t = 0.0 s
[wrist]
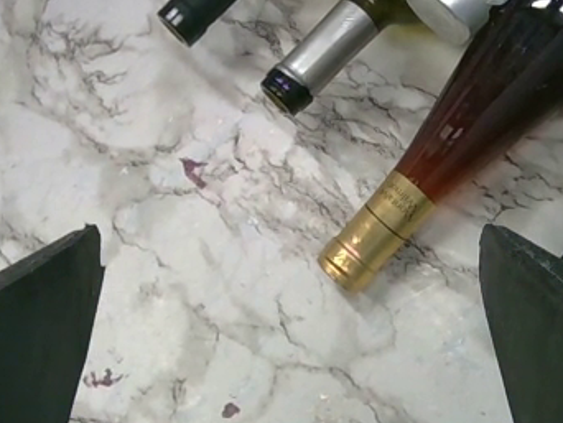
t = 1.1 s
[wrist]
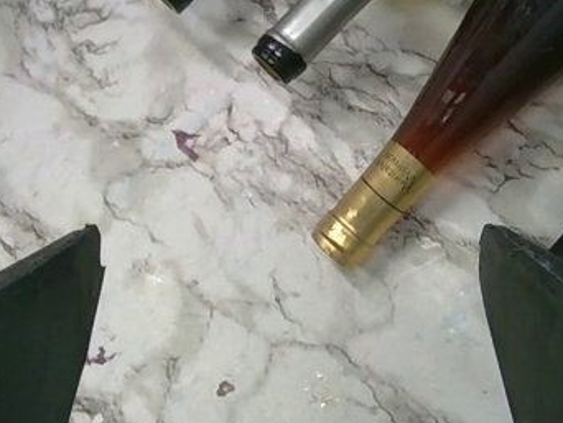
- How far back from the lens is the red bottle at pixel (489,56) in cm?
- 29.4cm
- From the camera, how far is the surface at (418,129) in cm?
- 30.6cm
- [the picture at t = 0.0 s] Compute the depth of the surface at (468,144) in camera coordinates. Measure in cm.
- 31.5cm
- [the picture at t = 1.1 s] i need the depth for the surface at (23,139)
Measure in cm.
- 44.5cm
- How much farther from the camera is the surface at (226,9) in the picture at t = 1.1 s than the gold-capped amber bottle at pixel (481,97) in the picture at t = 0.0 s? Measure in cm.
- 10.5cm
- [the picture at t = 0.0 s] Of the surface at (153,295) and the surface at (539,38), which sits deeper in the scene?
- the surface at (153,295)
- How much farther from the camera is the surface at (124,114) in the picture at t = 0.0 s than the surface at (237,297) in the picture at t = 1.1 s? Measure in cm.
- 9.1cm
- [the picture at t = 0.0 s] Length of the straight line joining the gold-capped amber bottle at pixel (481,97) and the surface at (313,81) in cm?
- 9.0cm
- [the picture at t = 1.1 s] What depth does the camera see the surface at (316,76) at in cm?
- 38.2cm
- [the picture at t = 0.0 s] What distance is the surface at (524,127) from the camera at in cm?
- 31.5cm
